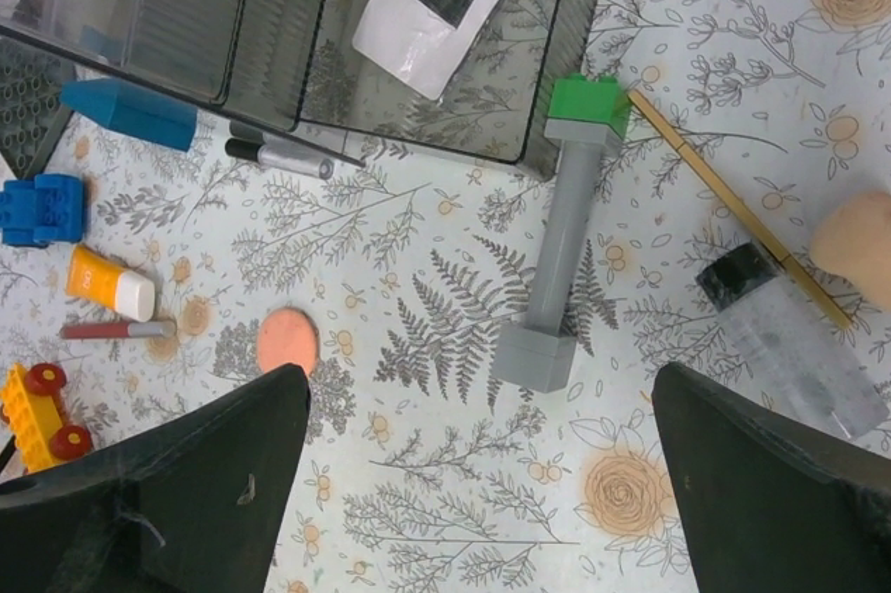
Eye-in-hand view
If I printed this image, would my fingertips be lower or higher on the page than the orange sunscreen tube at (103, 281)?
lower
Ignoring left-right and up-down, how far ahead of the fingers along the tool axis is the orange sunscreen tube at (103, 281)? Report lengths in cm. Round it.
23
